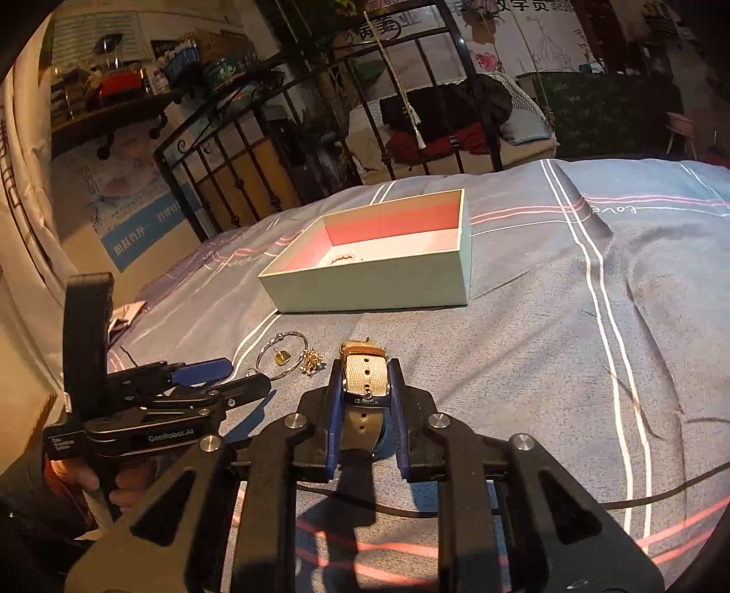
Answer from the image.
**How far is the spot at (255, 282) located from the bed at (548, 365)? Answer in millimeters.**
374 millimeters

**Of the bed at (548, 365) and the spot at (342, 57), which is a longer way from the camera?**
The spot at (342, 57)

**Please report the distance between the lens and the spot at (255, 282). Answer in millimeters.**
390 millimeters

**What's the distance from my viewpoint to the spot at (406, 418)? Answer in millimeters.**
78 millimeters

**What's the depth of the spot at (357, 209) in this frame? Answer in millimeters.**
354 millimeters

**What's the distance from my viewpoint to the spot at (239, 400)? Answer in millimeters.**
163 millimeters

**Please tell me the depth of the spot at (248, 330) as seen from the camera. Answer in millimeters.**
284 millimeters

